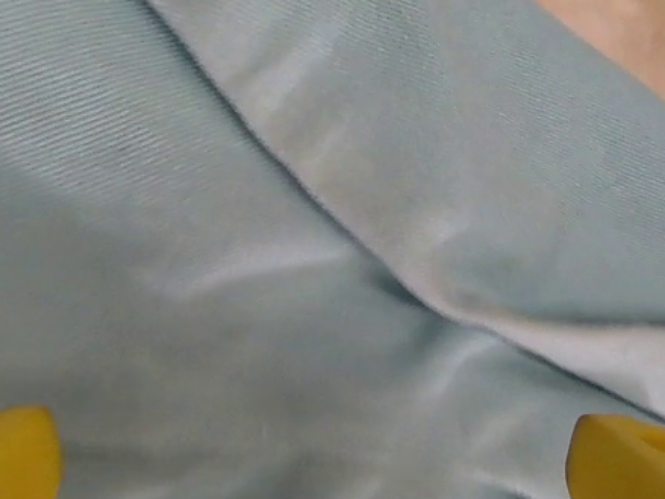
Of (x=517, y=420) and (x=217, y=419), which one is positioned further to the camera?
(x=517, y=420)

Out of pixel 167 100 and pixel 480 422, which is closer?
pixel 167 100

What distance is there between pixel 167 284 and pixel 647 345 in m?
0.157

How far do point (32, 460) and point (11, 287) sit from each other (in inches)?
2.72

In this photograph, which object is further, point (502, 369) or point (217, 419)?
point (502, 369)

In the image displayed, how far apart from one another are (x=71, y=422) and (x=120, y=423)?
1.2cm

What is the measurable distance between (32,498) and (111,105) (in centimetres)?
9.6

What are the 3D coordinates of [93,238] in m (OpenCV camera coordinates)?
(-0.061, -0.003, 0.149)

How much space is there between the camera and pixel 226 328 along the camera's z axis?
162 mm

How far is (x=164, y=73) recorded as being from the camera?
0.154m

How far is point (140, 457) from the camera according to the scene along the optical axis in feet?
0.496

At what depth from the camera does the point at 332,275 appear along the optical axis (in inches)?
6.81

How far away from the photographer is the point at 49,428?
0.304 feet

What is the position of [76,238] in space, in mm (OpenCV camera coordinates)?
(-65, -3, 148)

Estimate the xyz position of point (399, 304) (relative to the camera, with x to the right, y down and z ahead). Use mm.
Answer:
(20, 16, 181)

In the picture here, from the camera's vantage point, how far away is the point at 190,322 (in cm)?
15.9

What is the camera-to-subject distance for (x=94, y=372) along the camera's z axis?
0.486 ft

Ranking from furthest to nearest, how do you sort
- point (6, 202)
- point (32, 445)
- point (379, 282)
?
point (379, 282), point (6, 202), point (32, 445)

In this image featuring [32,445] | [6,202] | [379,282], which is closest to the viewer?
[32,445]

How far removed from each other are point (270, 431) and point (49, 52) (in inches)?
4.50

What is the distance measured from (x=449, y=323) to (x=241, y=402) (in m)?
0.068

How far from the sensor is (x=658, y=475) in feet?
0.246

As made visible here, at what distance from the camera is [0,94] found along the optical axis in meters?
0.139
